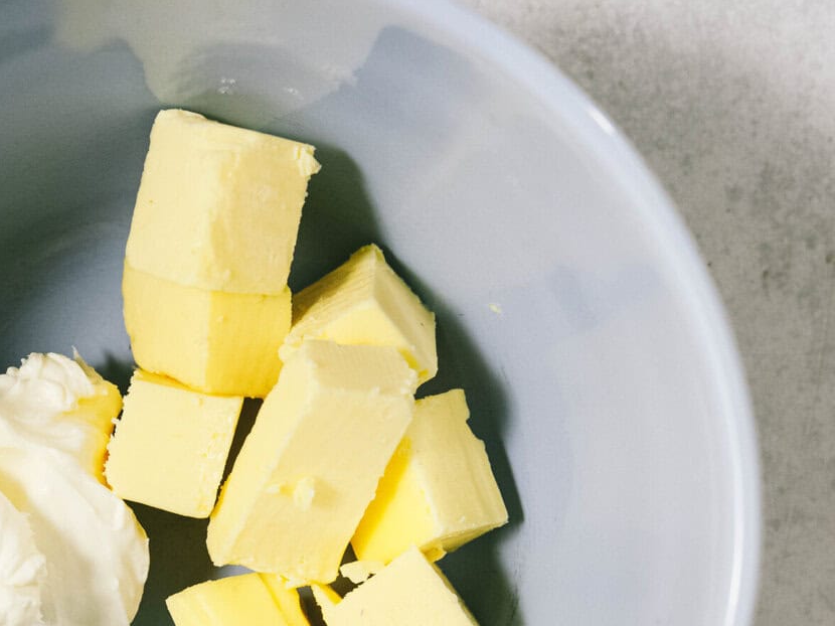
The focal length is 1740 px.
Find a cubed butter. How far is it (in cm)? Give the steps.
Position in the image: (312, 462)
Opposite edges: (251, 567), (377, 347)
Size in pixels = √((377 - 251)² + (567 - 347)²) = 254 px
Real size ≈ 4.6 cm
Depth = focal length × real size / size in pixels = 1740 × 4.6 / 254 = 31.5 cm
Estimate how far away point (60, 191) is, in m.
0.340
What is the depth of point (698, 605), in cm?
29.0
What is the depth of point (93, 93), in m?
0.316
